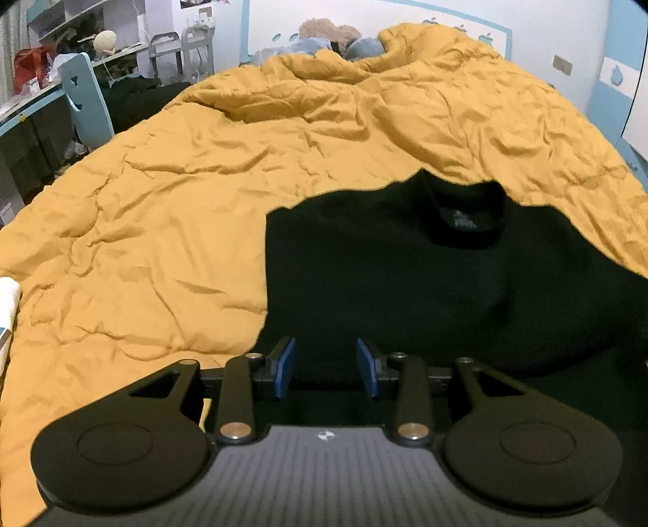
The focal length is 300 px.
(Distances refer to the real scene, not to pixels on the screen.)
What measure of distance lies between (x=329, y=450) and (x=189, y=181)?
44.2 centimetres

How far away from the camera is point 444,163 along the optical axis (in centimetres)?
49.4

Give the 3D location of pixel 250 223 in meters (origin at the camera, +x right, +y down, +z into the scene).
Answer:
(-0.091, -0.058, 0.359)

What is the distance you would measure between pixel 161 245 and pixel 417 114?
0.520 m

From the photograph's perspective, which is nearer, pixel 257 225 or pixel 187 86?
pixel 257 225

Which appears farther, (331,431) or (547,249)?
(547,249)

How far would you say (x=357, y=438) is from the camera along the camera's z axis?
0.059 metres

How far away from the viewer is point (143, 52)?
42.38 inches

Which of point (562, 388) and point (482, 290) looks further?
point (482, 290)

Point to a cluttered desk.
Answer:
[28,97]

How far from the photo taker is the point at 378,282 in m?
0.291

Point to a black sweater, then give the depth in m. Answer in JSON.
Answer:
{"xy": [405, 276], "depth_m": 0.301}

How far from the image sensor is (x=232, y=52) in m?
1.398

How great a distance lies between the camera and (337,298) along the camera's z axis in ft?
0.894

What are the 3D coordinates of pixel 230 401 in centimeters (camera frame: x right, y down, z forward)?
(-2.5, 3.5, 7.3)

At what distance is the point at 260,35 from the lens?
51.69 inches

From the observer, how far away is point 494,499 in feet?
0.116

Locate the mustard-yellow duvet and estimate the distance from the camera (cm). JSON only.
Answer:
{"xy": [182, 202], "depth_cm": 37.4}

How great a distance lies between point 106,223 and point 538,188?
754 millimetres

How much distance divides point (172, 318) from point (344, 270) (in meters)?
0.176

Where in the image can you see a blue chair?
[82,101]
